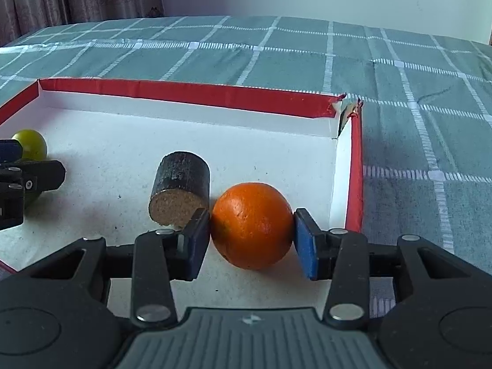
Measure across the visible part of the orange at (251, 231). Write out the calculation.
Physical size ≈ 3.7 cm
Edges: (251, 182), (251, 270)
Size in pixels = 270 - 182 = 88 px
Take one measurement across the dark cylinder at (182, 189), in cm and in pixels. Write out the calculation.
Physical size ≈ 3.2 cm
Edges: (153, 185), (209, 194)
Size in pixels = √((209 - 153)² + (194 - 185)²) = 57 px
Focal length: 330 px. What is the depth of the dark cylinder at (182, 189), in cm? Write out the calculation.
Depth = focal length · physical size / size in pixels = 330 · 3.2 / 57 = 18.5 cm
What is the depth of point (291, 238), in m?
0.13
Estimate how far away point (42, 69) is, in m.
0.42
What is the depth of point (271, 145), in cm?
25.1
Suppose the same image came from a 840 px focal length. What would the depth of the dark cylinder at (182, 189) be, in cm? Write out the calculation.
Depth = focal length · physical size / size in pixels = 840 · 3.2 / 57 = 47.2 cm
